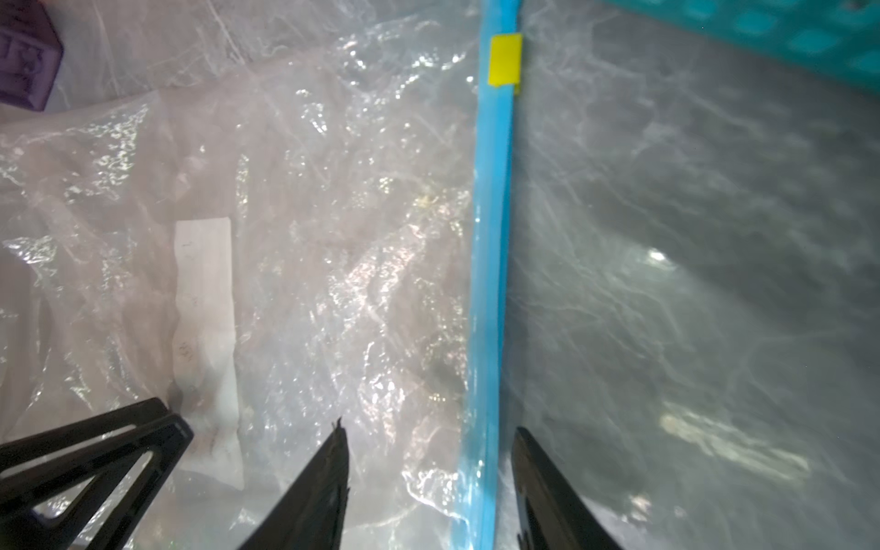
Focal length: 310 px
Prompt: Determine the vertical component, in the gripper camera image, of the yellow slider at (x=505, y=61)'s offset from the gripper's pointing line.
Response: Up by 99 millimeters.

Prompt: Do I correct left or right to get aligned with the yellow slider at (x=505, y=61)?
Response: Right.

Prompt: Ignoring left-right and up-down, how far ahead of the fingers along the gripper's pointing direction is the yellow slider at (x=505, y=61)?
Response: Around 50 millimeters.

